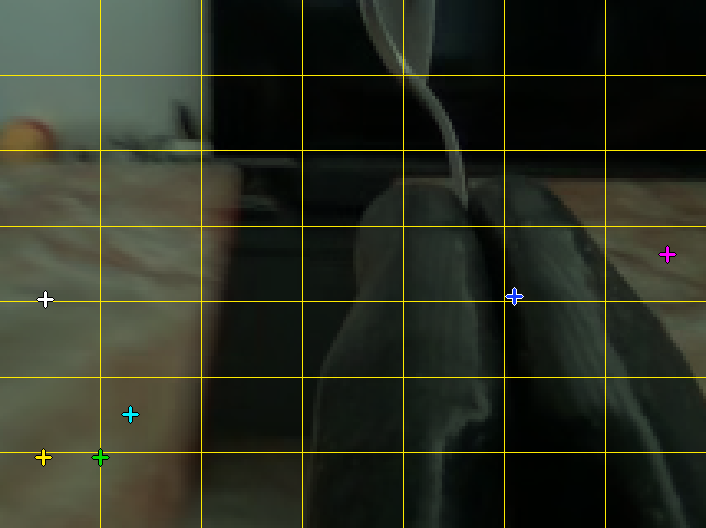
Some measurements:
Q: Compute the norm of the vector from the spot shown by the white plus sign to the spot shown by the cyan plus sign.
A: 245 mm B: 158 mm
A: B
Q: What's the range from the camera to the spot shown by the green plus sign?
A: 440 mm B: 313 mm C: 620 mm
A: B
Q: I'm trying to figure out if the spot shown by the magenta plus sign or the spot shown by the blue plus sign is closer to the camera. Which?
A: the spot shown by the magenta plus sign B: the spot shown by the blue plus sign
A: B
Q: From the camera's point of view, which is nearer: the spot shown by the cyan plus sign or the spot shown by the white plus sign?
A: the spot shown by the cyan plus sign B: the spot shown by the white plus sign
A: A
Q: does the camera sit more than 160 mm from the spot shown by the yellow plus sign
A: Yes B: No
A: A
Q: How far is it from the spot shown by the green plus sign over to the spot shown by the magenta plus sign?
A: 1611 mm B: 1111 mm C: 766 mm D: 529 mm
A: D
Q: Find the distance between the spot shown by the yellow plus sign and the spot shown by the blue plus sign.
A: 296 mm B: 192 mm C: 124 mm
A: A
